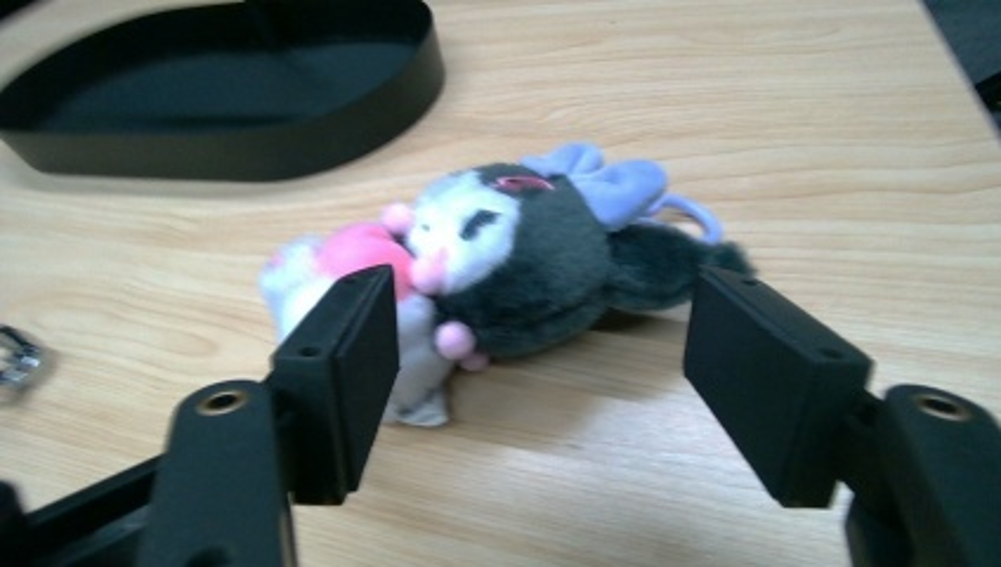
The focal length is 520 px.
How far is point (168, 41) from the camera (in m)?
0.382
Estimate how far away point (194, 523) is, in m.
0.046
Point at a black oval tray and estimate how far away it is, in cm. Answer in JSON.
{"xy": [251, 90], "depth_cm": 32.8}
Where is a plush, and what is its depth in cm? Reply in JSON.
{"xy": [530, 246], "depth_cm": 13.7}
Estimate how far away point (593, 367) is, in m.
0.161
